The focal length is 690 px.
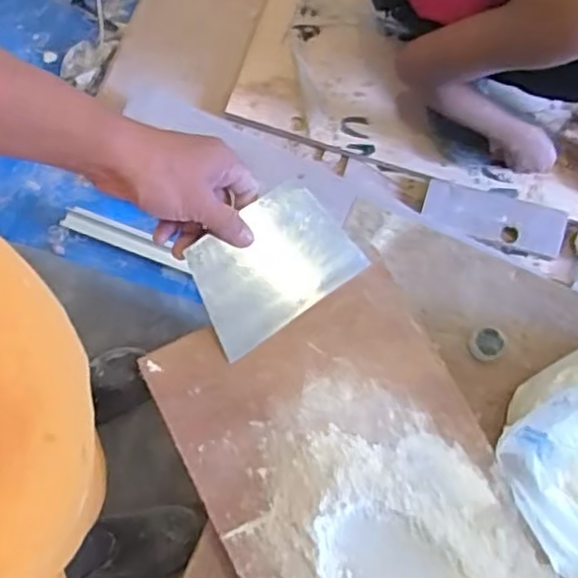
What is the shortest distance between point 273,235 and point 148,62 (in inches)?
49.07

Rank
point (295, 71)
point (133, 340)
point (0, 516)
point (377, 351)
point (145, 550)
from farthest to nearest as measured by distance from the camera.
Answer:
1. point (295, 71)
2. point (133, 340)
3. point (145, 550)
4. point (377, 351)
5. point (0, 516)

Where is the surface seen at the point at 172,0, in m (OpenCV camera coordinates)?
(-0.297, -0.723, 1.749)

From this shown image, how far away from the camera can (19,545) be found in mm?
281

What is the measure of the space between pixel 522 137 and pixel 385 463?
1008 mm

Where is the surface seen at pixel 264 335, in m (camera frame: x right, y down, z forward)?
(-0.022, 0.041, 0.594)

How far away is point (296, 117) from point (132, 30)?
0.500 m

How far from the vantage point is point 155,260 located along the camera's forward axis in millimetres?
1497

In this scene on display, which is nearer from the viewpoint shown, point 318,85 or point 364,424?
point 364,424

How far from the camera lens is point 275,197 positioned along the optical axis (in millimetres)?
606

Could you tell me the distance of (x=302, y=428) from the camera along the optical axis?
577mm

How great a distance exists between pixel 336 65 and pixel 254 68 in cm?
18.8

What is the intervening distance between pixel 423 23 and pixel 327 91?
1.063 ft

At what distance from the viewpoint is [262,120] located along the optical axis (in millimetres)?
1600

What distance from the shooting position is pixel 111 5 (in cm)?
172.4

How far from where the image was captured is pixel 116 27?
1.716 metres

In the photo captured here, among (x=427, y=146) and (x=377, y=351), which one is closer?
(x=377, y=351)

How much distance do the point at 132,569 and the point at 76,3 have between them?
1.350 meters

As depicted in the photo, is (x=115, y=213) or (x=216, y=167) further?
(x=115, y=213)

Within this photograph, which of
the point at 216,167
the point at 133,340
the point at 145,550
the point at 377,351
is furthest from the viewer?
the point at 133,340

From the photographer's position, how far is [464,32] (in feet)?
3.984

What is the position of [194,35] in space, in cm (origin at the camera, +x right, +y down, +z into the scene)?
(-23.6, -62.5, 172.1)

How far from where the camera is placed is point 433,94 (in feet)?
4.376
